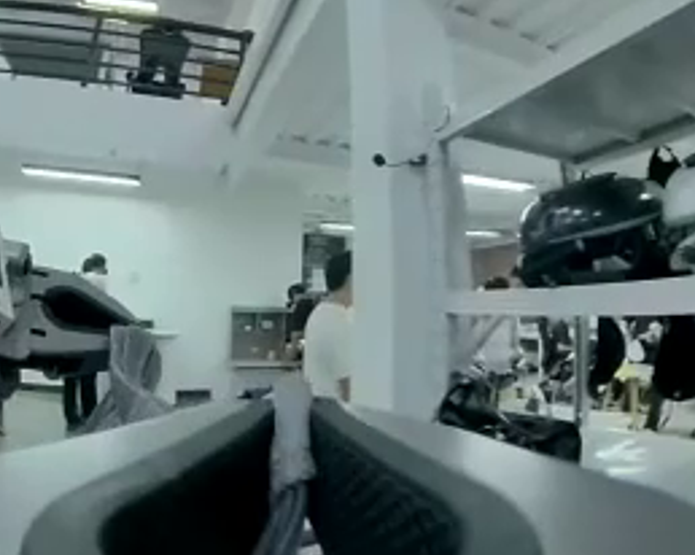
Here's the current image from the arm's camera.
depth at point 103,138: 118.0 in.
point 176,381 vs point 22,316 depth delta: 150.8 in.
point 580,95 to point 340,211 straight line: 171.4 in.
